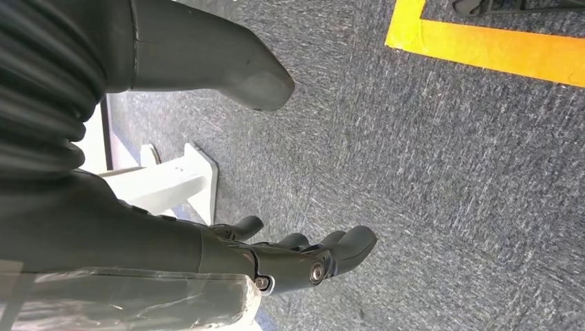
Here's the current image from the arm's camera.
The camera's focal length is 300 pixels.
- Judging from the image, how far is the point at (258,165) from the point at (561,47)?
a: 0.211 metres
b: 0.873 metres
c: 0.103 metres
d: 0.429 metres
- b
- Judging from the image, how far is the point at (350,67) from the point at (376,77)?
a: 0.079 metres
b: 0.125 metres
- a
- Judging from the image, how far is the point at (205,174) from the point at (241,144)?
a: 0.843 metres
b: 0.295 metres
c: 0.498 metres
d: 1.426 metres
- b
